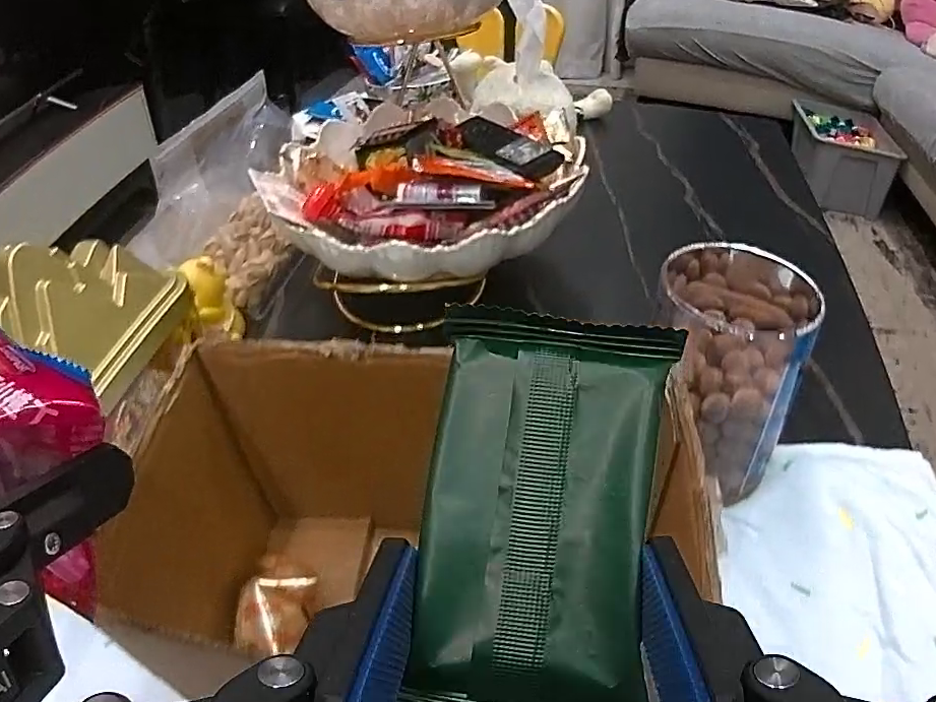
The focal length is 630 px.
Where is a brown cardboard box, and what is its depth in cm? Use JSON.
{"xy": [283, 448], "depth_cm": 32.4}
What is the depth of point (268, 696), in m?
0.071
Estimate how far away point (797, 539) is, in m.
0.369
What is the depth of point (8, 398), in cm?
11.1
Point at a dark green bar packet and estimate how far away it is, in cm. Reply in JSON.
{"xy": [525, 645], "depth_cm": 10.9}
